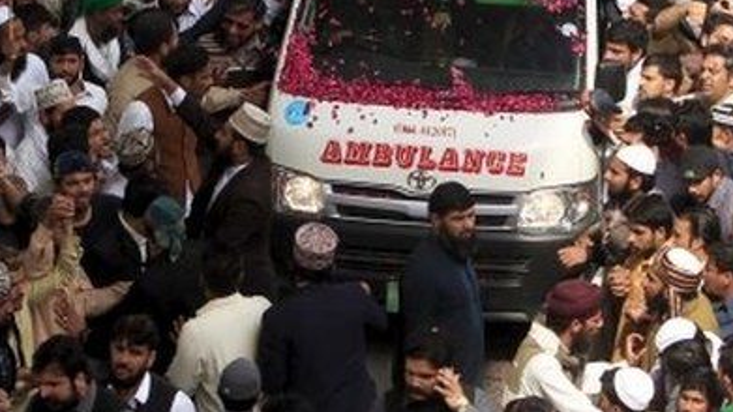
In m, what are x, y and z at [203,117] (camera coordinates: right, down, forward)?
(-0.77, -0.42, 19.30)

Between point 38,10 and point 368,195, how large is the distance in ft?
6.70

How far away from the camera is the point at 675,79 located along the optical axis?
1919 centimetres

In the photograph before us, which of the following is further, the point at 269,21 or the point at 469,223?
the point at 269,21

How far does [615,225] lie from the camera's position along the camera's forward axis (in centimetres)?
1710

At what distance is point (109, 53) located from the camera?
793 inches

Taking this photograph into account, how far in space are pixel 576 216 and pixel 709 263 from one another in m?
2.24

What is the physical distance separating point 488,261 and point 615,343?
230 cm

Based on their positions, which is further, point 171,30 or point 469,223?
point 171,30

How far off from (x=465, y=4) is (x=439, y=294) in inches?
120

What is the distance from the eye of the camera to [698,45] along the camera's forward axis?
19797mm

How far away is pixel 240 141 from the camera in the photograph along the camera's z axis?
61.7 feet

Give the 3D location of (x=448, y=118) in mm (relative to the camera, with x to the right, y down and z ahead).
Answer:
(377, -399, 18758)

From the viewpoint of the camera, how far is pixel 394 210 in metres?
18.7

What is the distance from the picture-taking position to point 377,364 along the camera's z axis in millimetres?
18863

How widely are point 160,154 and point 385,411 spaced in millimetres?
4114

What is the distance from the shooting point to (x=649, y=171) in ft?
59.1

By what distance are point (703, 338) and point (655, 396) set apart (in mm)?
358

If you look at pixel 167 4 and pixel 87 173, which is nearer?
pixel 87 173

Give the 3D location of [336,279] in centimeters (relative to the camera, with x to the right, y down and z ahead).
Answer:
(-13, 33, 1833)

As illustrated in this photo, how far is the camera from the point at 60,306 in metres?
16.5
